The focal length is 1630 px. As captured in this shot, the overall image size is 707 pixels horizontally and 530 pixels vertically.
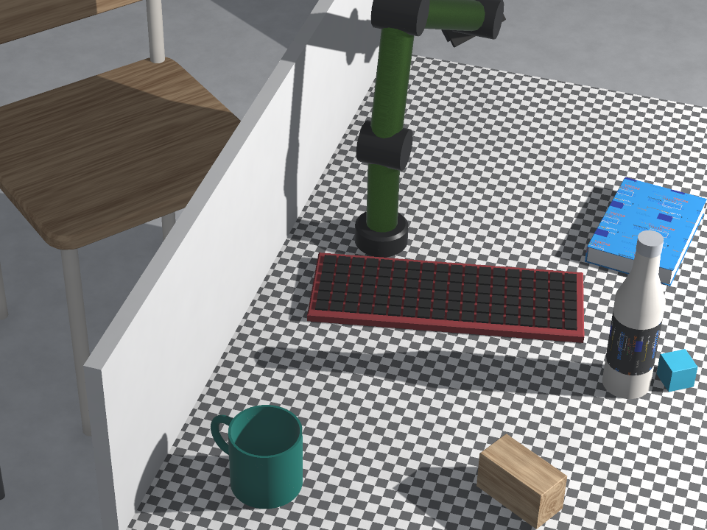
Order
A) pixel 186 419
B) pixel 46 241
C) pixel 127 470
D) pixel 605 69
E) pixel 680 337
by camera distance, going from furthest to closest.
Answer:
pixel 605 69, pixel 46 241, pixel 680 337, pixel 186 419, pixel 127 470

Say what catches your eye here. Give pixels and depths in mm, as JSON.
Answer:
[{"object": "book", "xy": [641, 215], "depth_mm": 2272}, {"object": "mug", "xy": [263, 439], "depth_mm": 1918}]

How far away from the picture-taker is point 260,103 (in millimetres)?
2050

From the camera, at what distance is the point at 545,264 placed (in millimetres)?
2227

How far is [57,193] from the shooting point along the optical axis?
2756 mm

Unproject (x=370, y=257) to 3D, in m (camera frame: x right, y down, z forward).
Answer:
(0.022, -0.010, 2.211)

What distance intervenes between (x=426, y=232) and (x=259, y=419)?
0.488 m

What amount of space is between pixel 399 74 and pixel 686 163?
0.551 meters

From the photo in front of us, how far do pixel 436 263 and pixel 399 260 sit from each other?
0.163ft

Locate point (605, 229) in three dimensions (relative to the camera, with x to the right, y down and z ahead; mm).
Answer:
(346, -49, 2246)

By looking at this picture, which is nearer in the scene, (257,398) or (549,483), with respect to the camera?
(549,483)

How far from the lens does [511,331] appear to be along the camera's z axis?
6.898ft

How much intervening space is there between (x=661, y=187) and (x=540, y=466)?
61.8cm

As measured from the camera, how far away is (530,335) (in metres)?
2.103

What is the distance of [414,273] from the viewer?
2.181 meters

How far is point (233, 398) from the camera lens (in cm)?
201.5

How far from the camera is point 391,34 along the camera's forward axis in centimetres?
206.8

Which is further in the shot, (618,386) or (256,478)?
(618,386)
